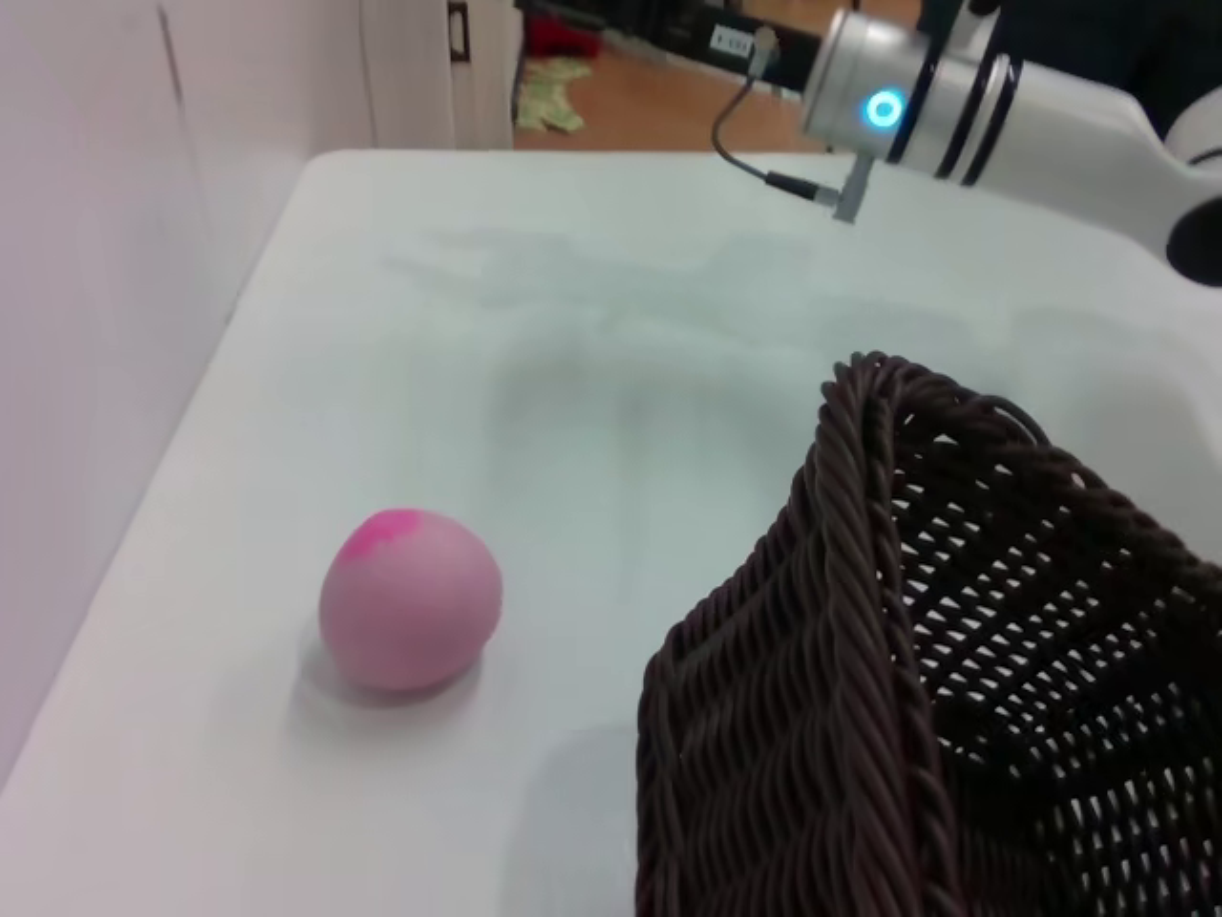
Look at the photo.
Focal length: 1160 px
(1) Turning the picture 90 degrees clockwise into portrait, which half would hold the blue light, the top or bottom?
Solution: bottom
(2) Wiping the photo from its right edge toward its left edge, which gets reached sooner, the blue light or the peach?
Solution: the blue light
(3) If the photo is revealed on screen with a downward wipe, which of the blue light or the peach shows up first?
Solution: the blue light
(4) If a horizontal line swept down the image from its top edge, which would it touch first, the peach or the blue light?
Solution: the blue light
